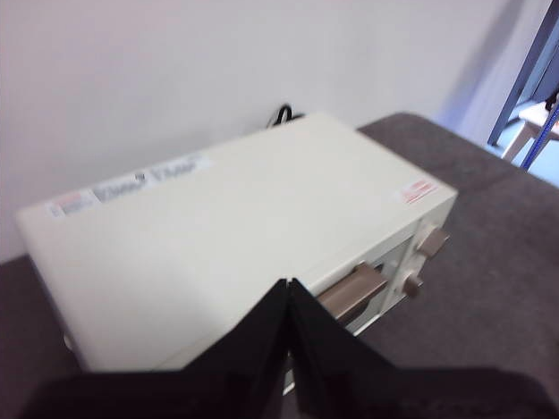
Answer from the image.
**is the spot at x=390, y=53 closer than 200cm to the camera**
yes

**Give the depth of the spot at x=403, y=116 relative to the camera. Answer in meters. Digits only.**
1.000

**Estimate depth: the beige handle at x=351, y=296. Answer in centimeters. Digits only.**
32.3

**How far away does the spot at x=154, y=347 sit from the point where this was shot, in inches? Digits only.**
10.3

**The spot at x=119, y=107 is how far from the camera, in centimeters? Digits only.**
54.6

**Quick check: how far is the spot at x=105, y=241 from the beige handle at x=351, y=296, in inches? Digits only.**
7.9

